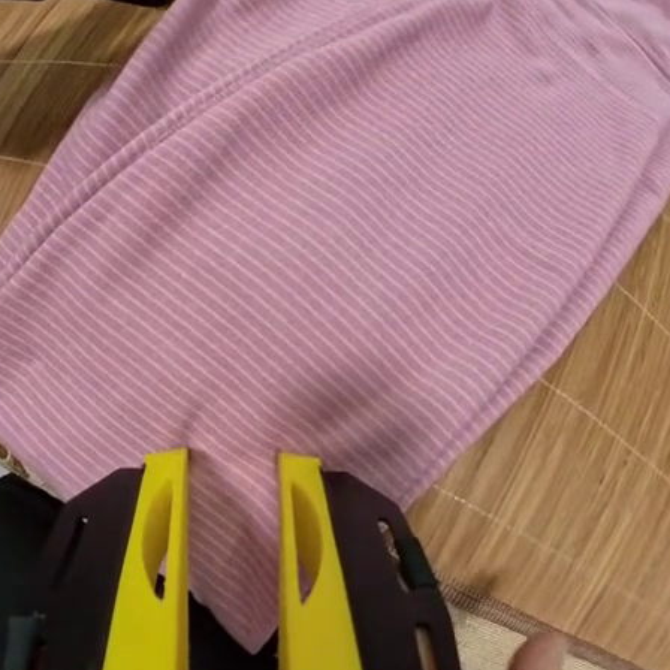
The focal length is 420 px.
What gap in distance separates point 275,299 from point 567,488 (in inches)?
8.69

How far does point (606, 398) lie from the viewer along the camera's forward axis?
264 millimetres

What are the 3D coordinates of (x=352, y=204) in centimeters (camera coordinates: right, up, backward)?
(1.1, 7.0, -22.7)

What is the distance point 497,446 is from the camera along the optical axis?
249mm

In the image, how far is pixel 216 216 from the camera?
0.217 metres

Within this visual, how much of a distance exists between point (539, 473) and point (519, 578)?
7.2cm

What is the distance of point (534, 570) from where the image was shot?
0.795 ft

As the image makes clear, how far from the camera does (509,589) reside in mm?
239

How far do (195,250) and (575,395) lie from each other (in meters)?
0.246

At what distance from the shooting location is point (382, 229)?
0.741ft

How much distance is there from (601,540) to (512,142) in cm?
26.3

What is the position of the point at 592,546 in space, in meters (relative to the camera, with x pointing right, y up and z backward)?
(0.194, -0.130, -0.250)

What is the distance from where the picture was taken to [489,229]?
0.231 m

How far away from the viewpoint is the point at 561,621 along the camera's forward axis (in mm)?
242

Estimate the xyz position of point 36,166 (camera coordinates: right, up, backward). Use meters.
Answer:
(-0.202, 0.141, -0.253)

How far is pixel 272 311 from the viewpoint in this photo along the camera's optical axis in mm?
213

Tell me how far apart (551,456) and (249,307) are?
0.682 ft

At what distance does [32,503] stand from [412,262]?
31.6 centimetres
